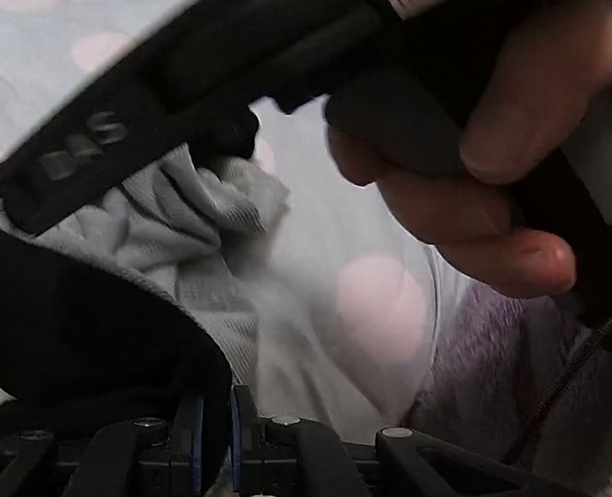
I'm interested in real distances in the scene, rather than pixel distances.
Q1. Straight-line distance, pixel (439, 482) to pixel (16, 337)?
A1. Approx. 129 mm

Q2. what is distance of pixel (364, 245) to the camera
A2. Approx. 345 mm

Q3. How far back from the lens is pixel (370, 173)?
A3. Approx. 149 mm

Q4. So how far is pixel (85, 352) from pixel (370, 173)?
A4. Approx. 100 mm

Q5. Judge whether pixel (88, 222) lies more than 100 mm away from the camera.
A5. Yes

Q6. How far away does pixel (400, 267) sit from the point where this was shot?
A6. Approx. 344 mm

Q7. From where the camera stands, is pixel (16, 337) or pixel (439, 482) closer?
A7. Pixel (439, 482)

